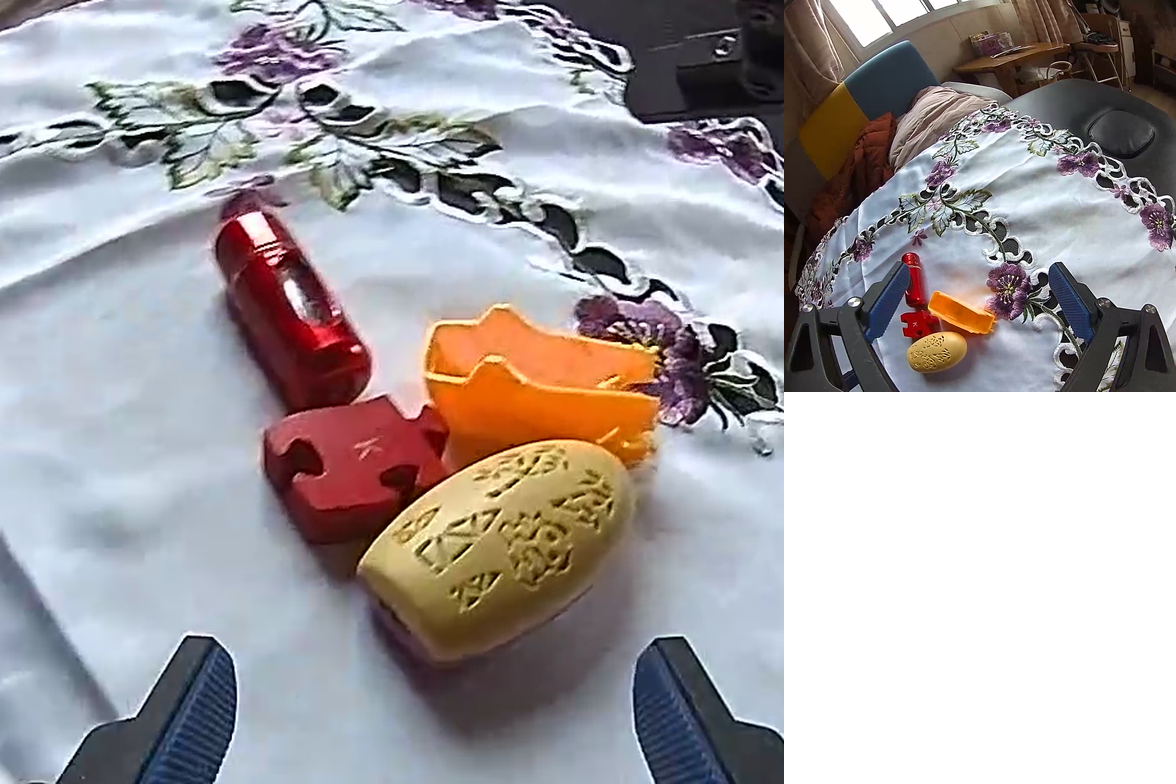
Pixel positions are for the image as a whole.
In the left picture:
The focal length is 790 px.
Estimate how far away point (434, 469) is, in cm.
19.9
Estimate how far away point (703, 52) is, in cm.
14.2
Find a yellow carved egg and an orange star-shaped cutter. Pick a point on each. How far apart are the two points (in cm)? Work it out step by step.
Yellow carved egg: at (497, 545), depth ≈ 17.4 cm
Orange star-shaped cutter: at (534, 384), depth ≈ 21.0 cm
Difference in the image plane ≈ 4.0 cm
Depth difference = 21.0 − 17.4 = 3.6 cm
Distance = √(difference in the image plane² + depth difference²) = √(4.0² + 3.6²) = 5.4 cm
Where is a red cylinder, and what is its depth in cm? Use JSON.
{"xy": [293, 311], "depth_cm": 21.7}
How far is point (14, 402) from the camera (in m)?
0.199
